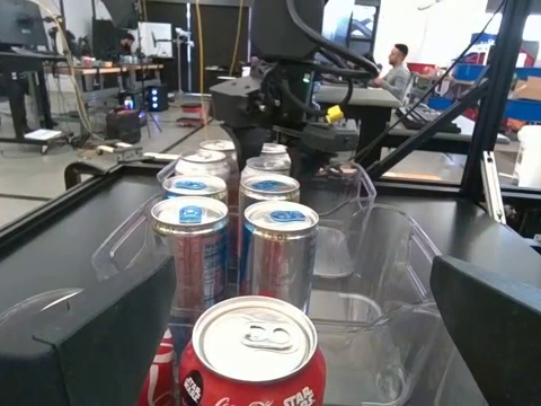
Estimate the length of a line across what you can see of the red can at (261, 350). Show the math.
Actual size ~ 5.7 cm
Endpoints: (185, 350), (319, 350)
Apparent size = 319 - 185 = 134 px
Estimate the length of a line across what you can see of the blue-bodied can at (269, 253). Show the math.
Actual size ~ 4.9 cm
Endpoints: (241, 251), (314, 258)
Apparent size = sqrt((314 - 241)**2 + (258 - 251)**2) = 73 px
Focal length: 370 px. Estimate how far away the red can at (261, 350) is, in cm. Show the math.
Depth = focal length * actual size / apparent size = 370 * 5.7 / 134 = 15.7 cm
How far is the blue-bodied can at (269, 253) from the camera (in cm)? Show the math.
Depth = focal length * actual size / apparent size = 370 * 4.9 / 73 = 24.8 cm
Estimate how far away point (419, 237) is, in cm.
31.4
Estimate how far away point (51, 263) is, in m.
0.430
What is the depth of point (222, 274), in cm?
25.7
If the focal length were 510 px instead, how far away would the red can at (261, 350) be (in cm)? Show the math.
Depth = focal length * actual size / apparent size = 510 * 5.7 / 134 = 21.7 cm
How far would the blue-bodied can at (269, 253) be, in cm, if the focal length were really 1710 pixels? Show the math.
Depth = focal length * actual size / apparent size = 1710 * 4.9 / 73 = 114.8 cm
